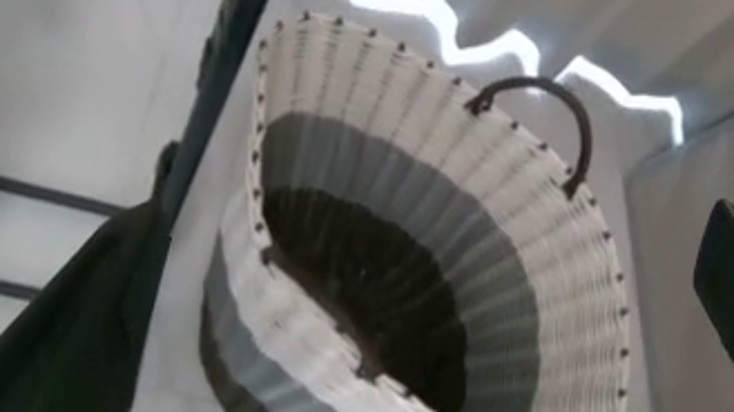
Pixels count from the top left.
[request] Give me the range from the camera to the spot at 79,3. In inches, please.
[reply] 45.6 in.
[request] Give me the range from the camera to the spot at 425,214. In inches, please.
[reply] 38.0 in.
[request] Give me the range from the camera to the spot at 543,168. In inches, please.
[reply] 30.9 in.
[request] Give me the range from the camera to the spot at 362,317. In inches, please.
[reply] 41.4 in.
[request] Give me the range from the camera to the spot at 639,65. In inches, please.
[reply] 62.5 in.
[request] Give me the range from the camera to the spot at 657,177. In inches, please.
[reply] 58.0 in.
